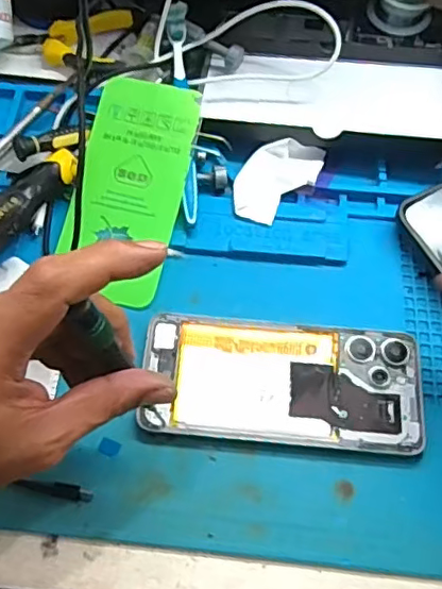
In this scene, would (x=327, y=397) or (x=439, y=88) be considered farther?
(x=439, y=88)

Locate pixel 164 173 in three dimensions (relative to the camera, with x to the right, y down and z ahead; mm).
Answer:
(-39, -83, 417)

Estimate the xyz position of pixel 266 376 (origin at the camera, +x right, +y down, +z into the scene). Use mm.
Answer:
(27, 50, 374)

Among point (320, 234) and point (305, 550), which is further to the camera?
point (320, 234)

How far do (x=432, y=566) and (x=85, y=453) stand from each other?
0.201 m

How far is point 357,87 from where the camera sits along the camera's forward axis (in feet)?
1.577

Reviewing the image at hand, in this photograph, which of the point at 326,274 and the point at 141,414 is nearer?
the point at 141,414

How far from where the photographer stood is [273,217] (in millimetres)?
424

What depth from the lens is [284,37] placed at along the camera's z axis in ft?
1.598

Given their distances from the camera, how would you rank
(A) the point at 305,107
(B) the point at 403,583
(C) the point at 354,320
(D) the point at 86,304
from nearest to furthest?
(D) the point at 86,304 < (B) the point at 403,583 < (C) the point at 354,320 < (A) the point at 305,107

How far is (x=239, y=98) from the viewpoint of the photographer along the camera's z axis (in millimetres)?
473

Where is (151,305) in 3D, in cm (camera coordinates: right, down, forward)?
(-4.6, 0.7, 40.1)

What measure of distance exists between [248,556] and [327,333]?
0.452 feet

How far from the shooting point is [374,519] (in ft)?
1.145

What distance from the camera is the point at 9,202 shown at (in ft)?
1.302

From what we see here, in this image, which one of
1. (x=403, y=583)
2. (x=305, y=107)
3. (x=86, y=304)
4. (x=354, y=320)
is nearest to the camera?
(x=86, y=304)

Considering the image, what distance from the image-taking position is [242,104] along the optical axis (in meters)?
0.467

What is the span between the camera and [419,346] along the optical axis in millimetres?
395

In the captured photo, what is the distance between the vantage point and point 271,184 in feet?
1.421

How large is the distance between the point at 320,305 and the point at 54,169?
20.3cm

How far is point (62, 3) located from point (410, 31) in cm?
29.2

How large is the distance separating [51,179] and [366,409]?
25.4 cm

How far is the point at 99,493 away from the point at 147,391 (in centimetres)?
9.1
